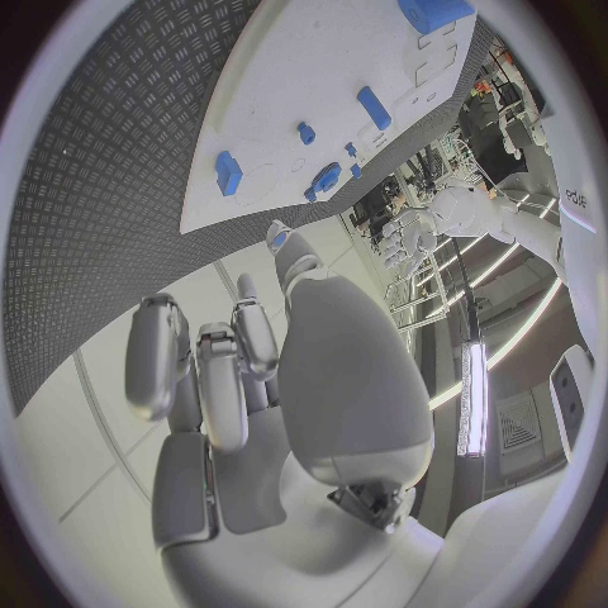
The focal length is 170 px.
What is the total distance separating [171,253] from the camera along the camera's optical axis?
186 mm

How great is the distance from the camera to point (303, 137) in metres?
0.125

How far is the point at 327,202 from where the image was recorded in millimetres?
465

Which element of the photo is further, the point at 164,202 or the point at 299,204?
the point at 299,204

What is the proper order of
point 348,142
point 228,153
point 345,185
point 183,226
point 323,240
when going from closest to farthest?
point 228,153 → point 183,226 → point 348,142 → point 345,185 → point 323,240

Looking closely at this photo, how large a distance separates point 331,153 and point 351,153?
35 millimetres

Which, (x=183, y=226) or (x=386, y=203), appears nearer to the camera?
(x=183, y=226)

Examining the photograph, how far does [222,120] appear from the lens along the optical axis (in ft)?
0.260

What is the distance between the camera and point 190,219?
15.9cm

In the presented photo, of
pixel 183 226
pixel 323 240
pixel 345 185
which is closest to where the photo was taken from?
pixel 183 226

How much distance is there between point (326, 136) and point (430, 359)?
286.7cm

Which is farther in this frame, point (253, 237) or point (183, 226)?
point (253, 237)

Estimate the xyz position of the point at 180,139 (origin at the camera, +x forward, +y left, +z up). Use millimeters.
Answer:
(84, 84, 94)

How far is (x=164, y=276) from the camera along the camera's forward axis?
210 mm

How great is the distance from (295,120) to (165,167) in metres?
0.113

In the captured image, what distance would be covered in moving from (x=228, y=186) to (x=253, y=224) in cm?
17.6

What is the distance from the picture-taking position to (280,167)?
0.616ft

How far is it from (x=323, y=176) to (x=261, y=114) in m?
0.192

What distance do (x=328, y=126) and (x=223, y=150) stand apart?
12.0cm

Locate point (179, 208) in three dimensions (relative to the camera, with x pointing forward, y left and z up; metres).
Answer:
(0.138, 0.120, 0.077)

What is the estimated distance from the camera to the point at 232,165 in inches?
4.51

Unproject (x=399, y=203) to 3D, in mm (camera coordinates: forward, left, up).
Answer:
(1549, -1099, 874)

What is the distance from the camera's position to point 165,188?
0.107m
